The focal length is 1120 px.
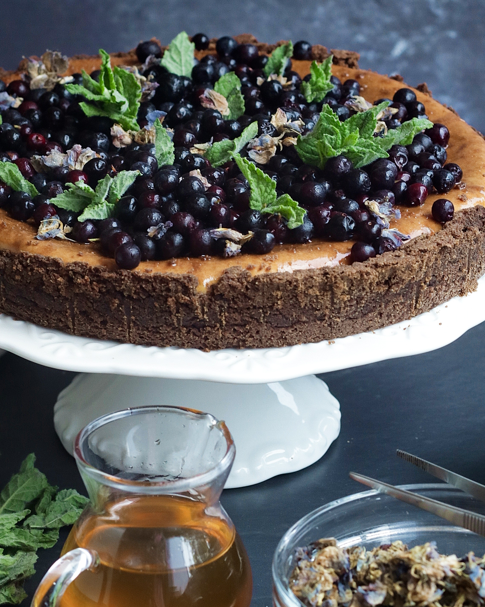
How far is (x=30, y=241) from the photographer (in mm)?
2005

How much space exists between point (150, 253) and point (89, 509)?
0.49m

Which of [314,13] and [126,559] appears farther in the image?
[314,13]

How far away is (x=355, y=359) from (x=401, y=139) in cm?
50

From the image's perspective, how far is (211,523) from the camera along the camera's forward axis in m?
1.63

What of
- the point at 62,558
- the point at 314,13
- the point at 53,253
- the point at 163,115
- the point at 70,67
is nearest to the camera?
the point at 62,558

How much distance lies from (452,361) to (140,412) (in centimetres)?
118

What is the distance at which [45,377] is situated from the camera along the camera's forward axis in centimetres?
262

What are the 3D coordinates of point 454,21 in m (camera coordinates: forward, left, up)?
(4.71, -0.89, 1.18)

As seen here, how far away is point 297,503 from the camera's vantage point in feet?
7.03

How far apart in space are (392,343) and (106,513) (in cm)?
62

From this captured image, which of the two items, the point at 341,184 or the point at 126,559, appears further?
the point at 341,184

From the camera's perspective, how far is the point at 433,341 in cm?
194

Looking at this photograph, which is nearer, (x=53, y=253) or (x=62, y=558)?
(x=62, y=558)

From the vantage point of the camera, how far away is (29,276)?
1.96 metres

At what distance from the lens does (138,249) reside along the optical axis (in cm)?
192

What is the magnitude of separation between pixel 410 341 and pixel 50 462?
31.2 inches

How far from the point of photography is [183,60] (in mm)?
2606

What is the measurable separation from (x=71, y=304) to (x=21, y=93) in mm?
857

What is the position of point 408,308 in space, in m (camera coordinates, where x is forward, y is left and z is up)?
(2.03, -0.30, -0.01)

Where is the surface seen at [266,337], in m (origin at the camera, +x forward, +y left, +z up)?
(1.96, -0.04, -0.06)

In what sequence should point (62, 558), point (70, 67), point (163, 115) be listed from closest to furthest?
point (62, 558) < point (163, 115) < point (70, 67)

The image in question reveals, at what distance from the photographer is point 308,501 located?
2.15 metres
